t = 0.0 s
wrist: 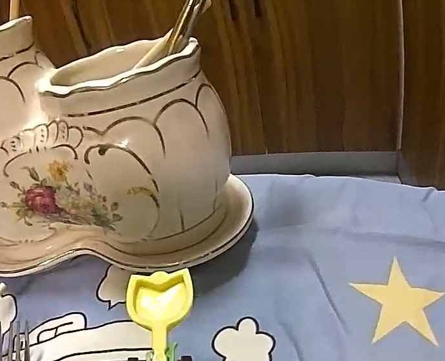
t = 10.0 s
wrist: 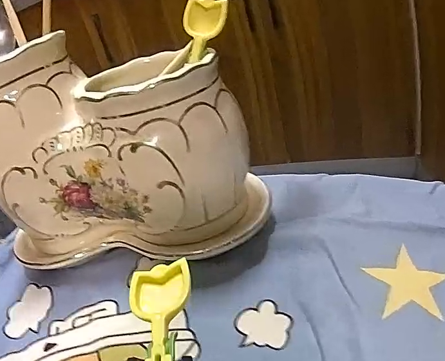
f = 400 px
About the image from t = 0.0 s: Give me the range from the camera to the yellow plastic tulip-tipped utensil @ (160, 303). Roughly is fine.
About 5 inches.
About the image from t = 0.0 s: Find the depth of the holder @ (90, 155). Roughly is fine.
About 7 inches.
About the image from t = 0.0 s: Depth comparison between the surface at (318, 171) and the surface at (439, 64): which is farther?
The surface at (318, 171).
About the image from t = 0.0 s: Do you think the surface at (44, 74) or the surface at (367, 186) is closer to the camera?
The surface at (44, 74).
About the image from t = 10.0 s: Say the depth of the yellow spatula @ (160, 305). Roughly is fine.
About 5 inches.
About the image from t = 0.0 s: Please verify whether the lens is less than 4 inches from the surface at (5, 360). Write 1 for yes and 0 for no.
0
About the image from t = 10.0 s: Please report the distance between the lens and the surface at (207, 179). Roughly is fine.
About 8 inches.
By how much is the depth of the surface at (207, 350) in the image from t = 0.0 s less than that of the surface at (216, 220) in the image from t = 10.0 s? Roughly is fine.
2 inches.
